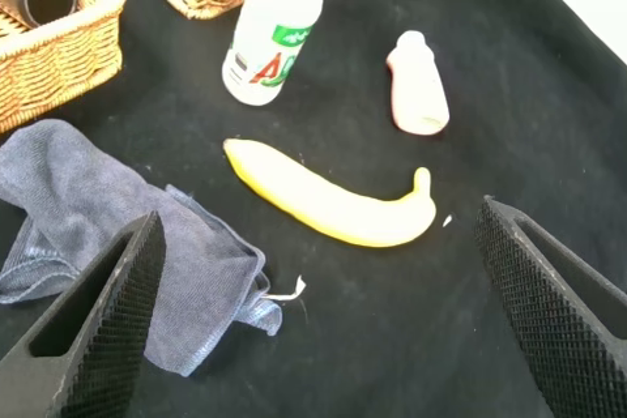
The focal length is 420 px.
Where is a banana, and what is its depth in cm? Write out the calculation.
Location: (365, 221)
Edge pixels: (246, 183), (433, 213)
Size in pixels = √((433 - 246)² + (213 - 183)²) = 189 px
Real size ≈ 15.6 cm
Distance from the camera = focal length · real size / size in pixels = 420 · 15.6 / 189 = 34.7 cm
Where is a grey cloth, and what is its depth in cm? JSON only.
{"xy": [82, 195], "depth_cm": 24.3}
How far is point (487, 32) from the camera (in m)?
0.52
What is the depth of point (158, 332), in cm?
23.1
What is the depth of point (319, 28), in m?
0.42
